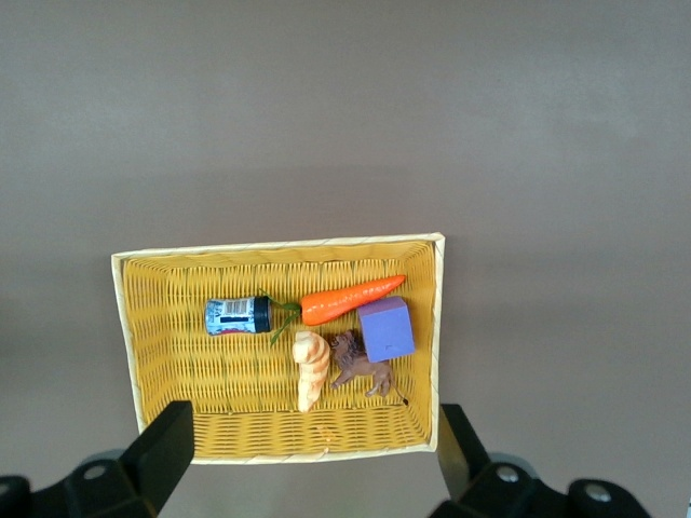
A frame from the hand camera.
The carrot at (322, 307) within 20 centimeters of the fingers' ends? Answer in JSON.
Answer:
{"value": false}
